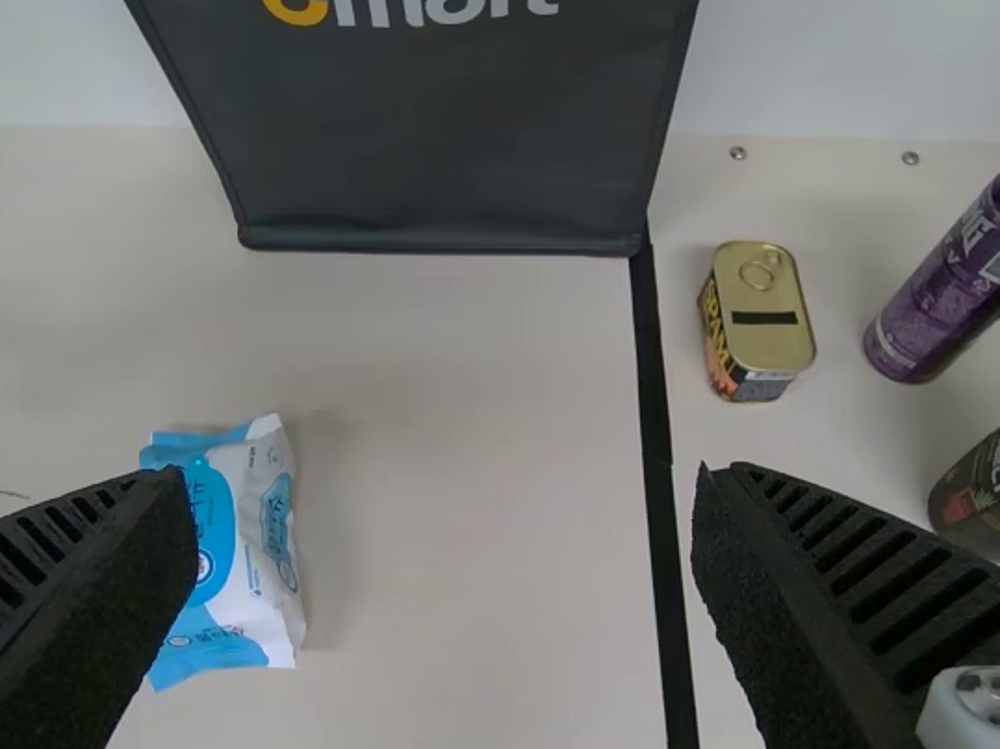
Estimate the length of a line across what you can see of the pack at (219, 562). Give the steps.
Actual size ≈ 14.5 cm
Edges: (210, 431), (227, 668)
Size in the image = sqrt((227 - 210)^2 + (668 - 431)^2) = 238 px
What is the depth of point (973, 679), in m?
0.06
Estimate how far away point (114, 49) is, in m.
0.53
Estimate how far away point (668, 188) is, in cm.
57.1
